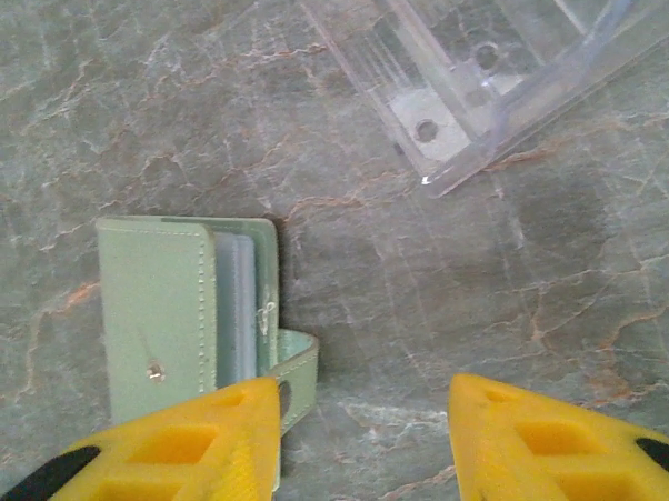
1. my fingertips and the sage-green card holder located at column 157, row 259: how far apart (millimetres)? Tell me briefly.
About 96 millimeters straight-line.
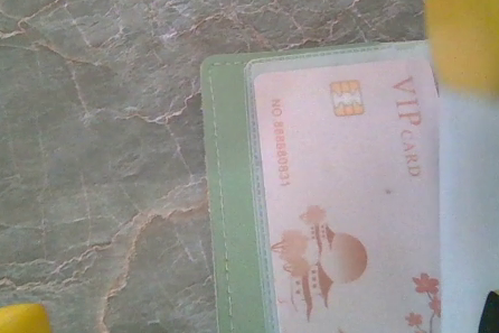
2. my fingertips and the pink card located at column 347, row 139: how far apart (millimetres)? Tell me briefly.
About 57 millimeters straight-line.
